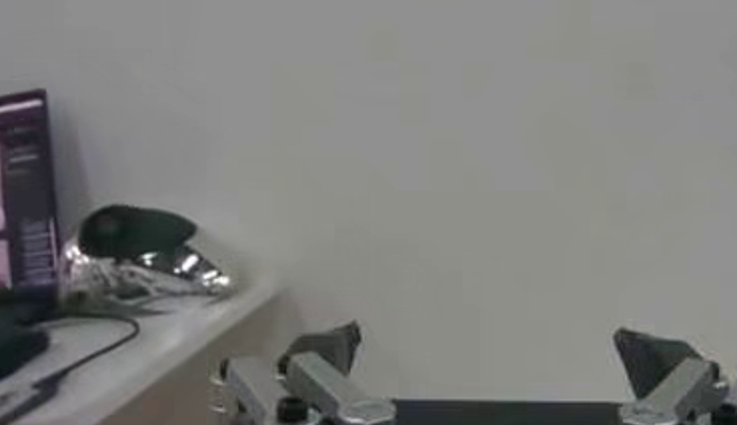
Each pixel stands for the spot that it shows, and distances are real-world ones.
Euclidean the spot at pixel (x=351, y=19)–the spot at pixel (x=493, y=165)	229 millimetres.
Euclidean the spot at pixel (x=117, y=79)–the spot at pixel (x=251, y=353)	365 millimetres.
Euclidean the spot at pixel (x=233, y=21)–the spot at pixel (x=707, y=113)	539 millimetres.
